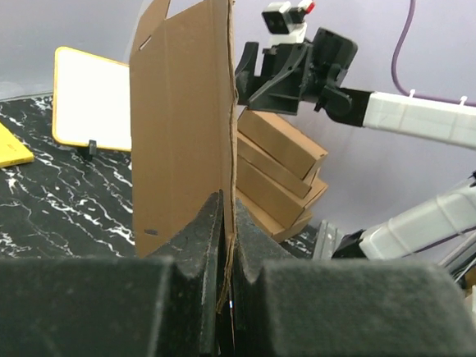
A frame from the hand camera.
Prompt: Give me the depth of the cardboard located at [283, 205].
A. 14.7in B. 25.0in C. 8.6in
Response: B

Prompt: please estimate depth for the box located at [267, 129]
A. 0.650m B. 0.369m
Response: A

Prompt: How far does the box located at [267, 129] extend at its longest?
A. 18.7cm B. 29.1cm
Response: A

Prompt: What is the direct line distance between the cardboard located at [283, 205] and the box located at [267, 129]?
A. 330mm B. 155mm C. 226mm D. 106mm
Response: B

